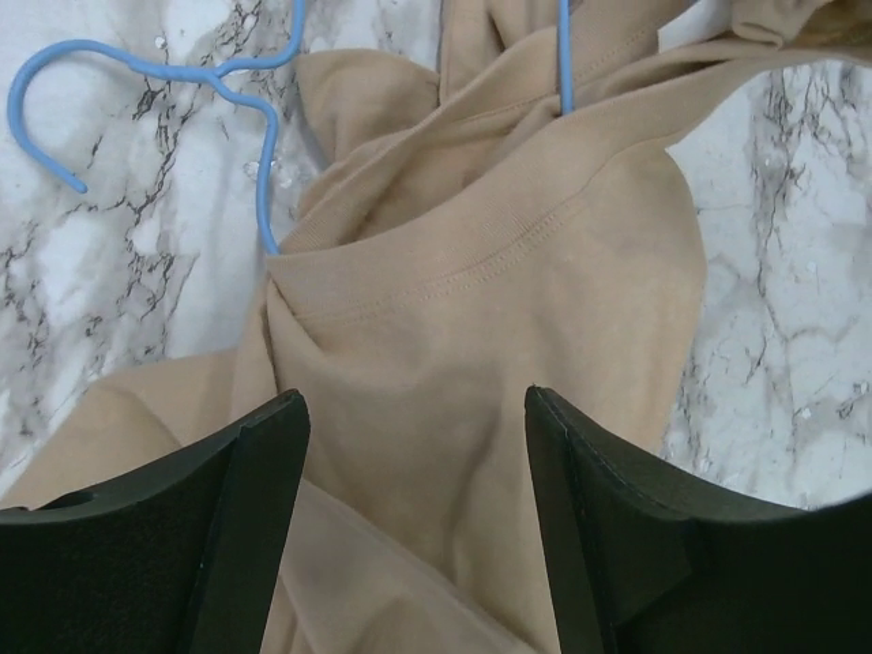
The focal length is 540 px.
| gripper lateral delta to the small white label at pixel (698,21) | 3.7 in right |
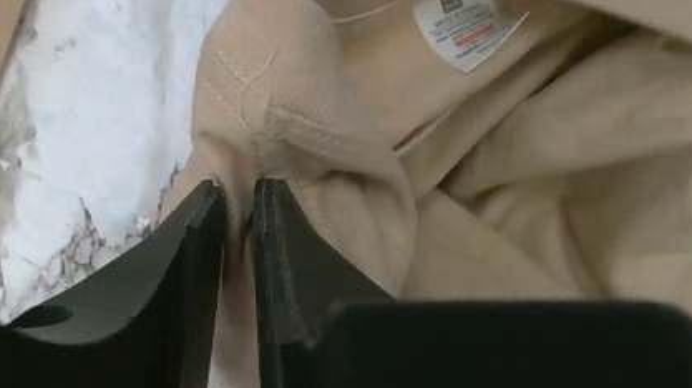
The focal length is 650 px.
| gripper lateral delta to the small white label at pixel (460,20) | 2.5 in right |
